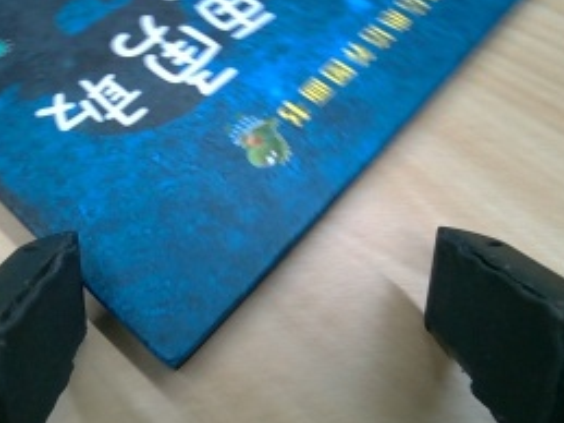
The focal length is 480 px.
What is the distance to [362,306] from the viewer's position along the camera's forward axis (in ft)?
0.357

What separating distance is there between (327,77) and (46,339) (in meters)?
0.088

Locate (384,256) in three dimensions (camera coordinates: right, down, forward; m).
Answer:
(0.024, 0.011, 0.116)

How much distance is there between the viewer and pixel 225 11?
0.131 meters

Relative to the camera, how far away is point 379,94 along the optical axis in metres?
0.119

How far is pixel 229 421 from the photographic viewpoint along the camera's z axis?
0.094m

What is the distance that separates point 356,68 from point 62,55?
0.248ft

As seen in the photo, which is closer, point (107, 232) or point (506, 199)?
point (107, 232)

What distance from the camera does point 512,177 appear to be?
0.429 ft

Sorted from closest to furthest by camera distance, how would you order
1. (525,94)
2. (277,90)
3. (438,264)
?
(438,264) < (277,90) < (525,94)

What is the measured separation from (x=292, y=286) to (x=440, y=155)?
2.17 inches

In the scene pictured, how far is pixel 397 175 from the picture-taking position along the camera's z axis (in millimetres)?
127

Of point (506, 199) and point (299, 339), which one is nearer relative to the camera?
point (299, 339)

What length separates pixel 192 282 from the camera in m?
0.089

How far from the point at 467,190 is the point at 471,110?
27mm

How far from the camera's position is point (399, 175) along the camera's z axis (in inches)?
4.98

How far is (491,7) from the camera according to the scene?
0.510 ft

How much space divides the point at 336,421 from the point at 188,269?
4.3cm

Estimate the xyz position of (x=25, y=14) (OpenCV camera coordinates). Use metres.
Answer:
(-0.073, -0.056, 0.127)

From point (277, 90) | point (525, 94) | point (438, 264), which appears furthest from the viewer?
point (525, 94)

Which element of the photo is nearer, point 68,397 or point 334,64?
point 68,397

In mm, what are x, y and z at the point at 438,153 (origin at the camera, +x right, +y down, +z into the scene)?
(41, -15, 132)

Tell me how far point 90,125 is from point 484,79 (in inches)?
4.41
